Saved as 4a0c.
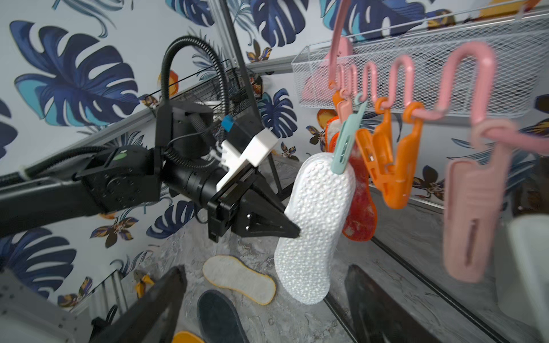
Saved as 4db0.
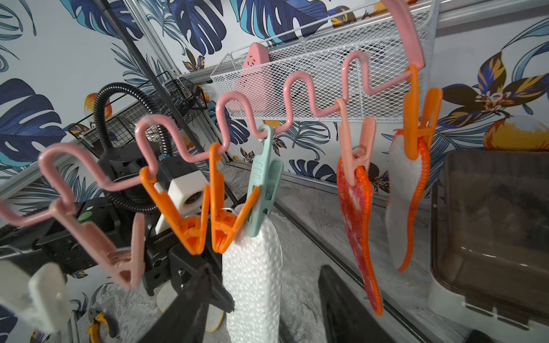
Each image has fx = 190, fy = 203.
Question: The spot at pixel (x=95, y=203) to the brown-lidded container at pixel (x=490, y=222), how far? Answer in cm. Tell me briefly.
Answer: Best guess: 49.3 cm.

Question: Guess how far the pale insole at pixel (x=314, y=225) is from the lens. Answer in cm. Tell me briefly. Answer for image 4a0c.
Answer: Depth: 24.0 cm.

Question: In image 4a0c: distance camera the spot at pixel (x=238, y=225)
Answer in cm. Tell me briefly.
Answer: Looks like 27.1 cm.

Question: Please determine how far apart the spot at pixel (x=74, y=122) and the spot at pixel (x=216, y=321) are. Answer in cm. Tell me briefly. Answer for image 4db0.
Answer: About 65.1 cm, straight-line.

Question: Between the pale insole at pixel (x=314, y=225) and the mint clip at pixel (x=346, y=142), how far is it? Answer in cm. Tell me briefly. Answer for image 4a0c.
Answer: 10.6 cm

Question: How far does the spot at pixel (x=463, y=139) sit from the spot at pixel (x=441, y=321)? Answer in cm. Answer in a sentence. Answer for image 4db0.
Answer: My estimate is 30.1 cm.

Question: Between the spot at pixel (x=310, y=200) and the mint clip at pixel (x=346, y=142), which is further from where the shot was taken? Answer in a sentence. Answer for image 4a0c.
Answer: The spot at pixel (x=310, y=200) is farther.

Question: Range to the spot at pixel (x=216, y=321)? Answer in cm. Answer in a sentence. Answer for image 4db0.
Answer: The depth is 44.2 cm.

